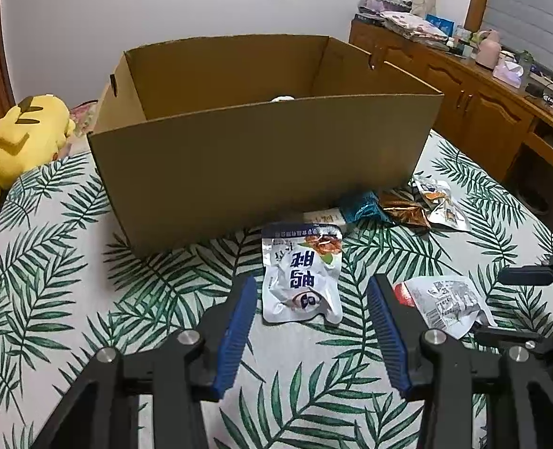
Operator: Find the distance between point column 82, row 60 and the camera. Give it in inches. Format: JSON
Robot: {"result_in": 53.1}
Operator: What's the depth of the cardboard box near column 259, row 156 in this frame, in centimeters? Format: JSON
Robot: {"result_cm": 20.4}
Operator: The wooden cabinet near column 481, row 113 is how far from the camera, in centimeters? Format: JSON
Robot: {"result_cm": 109.2}
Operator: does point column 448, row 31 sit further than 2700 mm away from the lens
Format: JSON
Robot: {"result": false}
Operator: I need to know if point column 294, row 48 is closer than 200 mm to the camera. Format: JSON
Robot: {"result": false}
